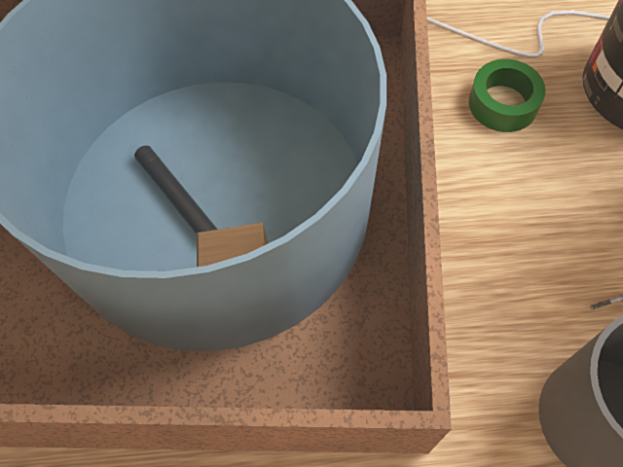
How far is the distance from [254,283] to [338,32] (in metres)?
0.153

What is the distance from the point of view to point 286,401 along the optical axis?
0.353 m

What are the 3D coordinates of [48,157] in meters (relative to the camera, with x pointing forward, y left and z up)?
(0.387, 0.155, 0.045)

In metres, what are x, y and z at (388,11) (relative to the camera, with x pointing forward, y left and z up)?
(0.448, -0.054, 0.156)

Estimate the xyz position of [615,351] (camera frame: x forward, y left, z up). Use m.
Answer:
(0.340, -0.165, -0.064)

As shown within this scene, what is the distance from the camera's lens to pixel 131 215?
1.326ft

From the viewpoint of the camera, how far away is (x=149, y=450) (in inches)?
13.67

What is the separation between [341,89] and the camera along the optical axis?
391mm

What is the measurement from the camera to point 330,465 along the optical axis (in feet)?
1.116

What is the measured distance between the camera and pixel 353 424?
0.276 meters

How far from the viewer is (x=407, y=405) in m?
0.350

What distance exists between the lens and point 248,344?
0.368 meters

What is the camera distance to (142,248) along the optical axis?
0.394m
